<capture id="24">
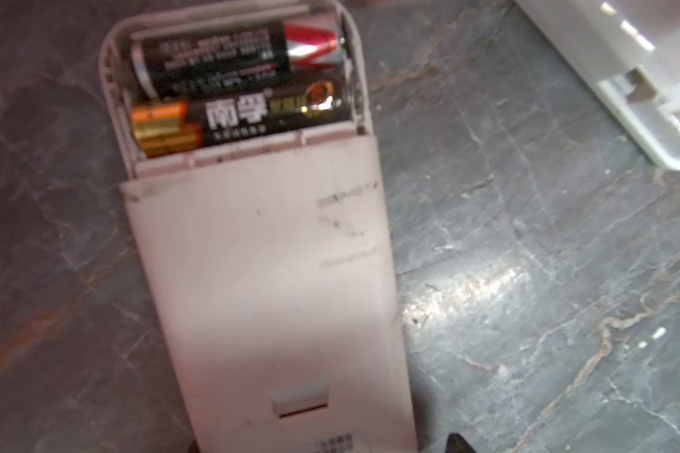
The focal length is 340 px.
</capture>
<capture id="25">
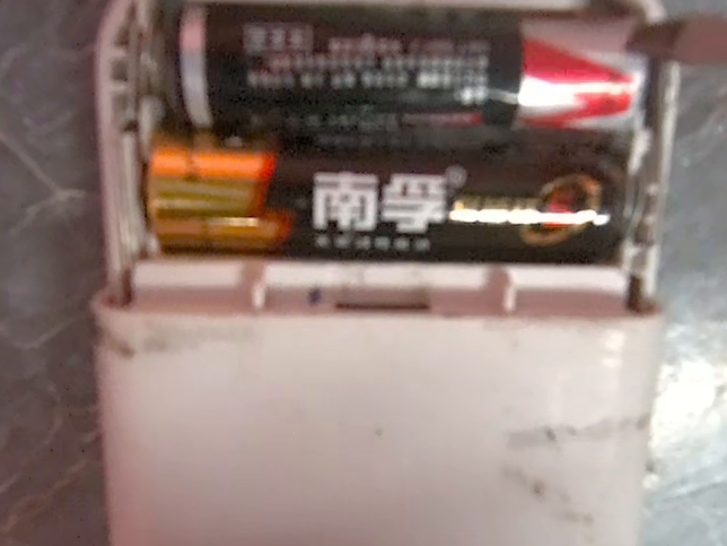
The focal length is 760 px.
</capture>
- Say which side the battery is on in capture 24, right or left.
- Left
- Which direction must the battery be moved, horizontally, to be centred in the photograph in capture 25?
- Left
